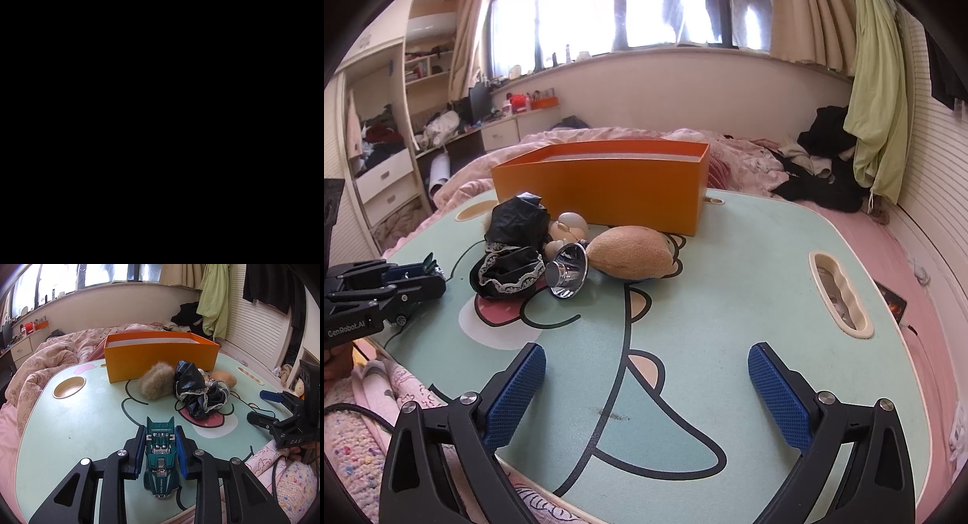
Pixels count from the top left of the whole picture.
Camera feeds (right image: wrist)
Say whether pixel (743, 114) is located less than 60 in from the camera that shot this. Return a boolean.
true
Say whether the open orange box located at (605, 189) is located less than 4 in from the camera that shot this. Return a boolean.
false
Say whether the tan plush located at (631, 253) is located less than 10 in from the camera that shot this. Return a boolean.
true
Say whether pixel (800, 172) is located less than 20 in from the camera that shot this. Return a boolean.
false
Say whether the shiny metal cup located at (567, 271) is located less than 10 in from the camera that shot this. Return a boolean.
true
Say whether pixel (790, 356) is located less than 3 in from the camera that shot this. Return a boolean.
false
